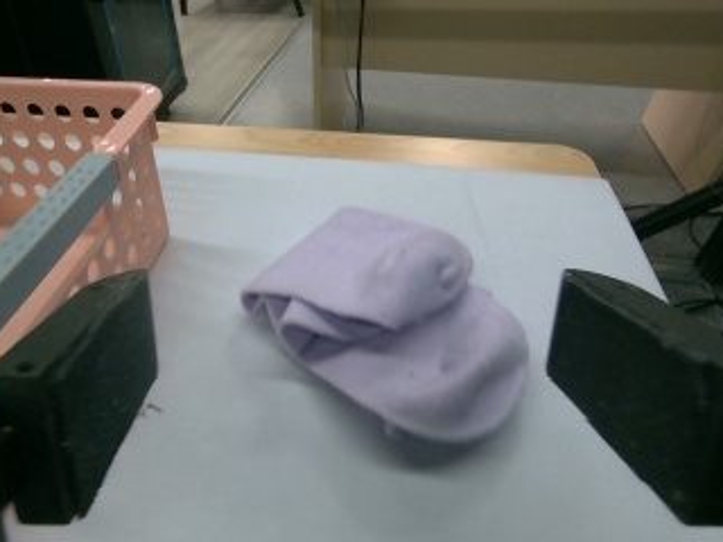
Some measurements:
Question: The spot at pixel [184, 482] vs the spot at pixel [428, 161]: is the first one nearer the camera? Yes or no?
Answer: yes

Question: Camera distance of the spot at pixel [254, 197]?
Answer: Its depth is about 30.1 cm.

Question: If I'm looking through this camera, how far away is the spot at pixel [267, 30]?
Answer: Depth: 273.4 cm.

Question: Could you check which is nearer to the camera, the spot at pixel [186, 95] or the spot at pixel [518, 222]?
Answer: The nearer one is the spot at pixel [518, 222].

Question: Could you tell me how far apart the spot at pixel [518, 222] and the spot at pixel [428, 161] really are?
Answer: I get 11.3 cm.

